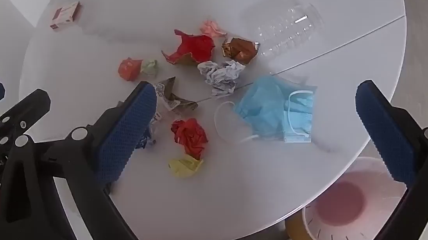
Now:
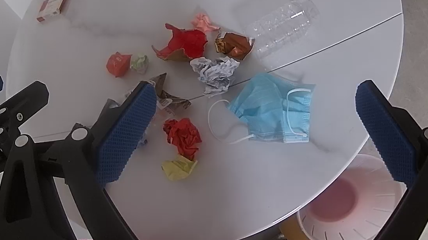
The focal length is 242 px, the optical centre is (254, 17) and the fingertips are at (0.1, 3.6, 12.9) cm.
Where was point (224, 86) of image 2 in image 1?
[230, 88]
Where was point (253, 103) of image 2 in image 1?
[255, 104]
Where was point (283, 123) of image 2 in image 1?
[285, 122]
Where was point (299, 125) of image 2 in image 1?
[301, 126]
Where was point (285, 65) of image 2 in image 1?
[290, 68]
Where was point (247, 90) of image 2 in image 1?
[251, 91]
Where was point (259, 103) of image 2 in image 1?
[261, 103]
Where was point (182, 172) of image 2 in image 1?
[188, 170]
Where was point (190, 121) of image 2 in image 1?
[196, 122]
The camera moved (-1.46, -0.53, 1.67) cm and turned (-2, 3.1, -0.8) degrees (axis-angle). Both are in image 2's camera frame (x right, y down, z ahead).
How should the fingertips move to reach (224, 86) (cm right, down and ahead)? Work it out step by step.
Match in image 1: (230, 88)
Lens distortion: small
Corrected for the turn = (230, 88) rotated by (2, -3.1, 0.8) degrees = (216, 79)
Disparity in x = 216 - 224 = -8 px, too small to triangulate
Depth by eye: about 36.4 cm
Right of the camera: about -4.7 cm
Down from the camera: about 10.7 cm
Offset = (right, down, depth) - fingertips = (-4.7, 10.7, 36.4) - (0.1, 3.6, 12.9) = (-4.8, 7.1, 23.5) cm
If I closed now, would that point be between the fingertips? no
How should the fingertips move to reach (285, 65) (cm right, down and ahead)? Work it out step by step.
Match in image 1: (290, 68)
Lens distortion: small
Corrected for the turn = (290, 68) rotated by (2, -3.1, 0.8) degrees = (276, 59)
Disparity in x = 276 - 285 = -9 px, too small to triangulate
Depth by eye: about 38.9 cm
Right of the camera: about 5.1 cm
Down from the camera: about 8.0 cm
Offset = (right, down, depth) - fingertips = (5.1, 8.0, 38.9) - (0.1, 3.6, 12.9) = (5.0, 4.4, 26.0) cm
If I closed now, would that point be between the fingertips? no
